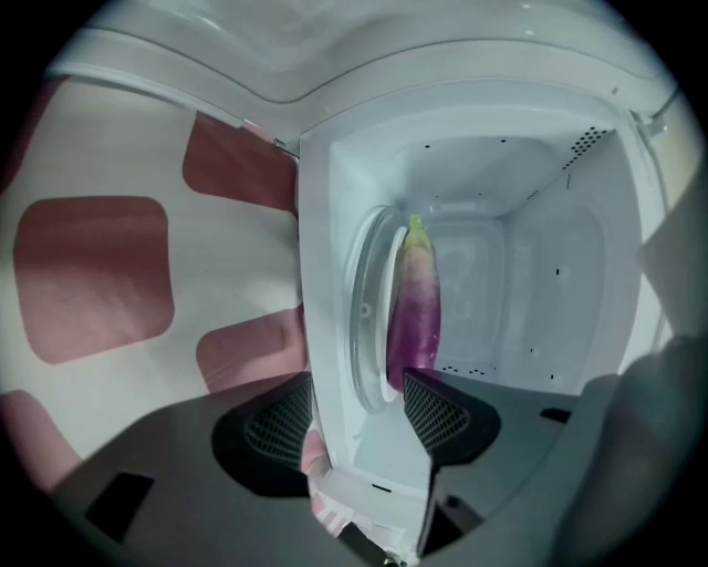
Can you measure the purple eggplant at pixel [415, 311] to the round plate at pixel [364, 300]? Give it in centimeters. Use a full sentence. The Euclidean distance from the purple eggplant at pixel [415, 311] to the round plate at pixel [364, 300] measures 4.9 cm.
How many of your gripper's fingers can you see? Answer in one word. Two
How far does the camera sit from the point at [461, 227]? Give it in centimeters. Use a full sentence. Seen from the camera, the point at [461, 227] lies at a depth of 25.7 cm.
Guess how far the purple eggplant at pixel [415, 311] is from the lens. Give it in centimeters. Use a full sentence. Looking through the camera, the purple eggplant at pixel [415, 311] is about 14.1 cm away.
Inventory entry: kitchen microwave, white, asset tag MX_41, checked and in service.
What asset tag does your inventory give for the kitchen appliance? Asset tag MX_41
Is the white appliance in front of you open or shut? It is open
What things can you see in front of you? I can see an open white microwave, a purple eggplant, a white plate, a glass turntable and a white cloth with reddish squares.
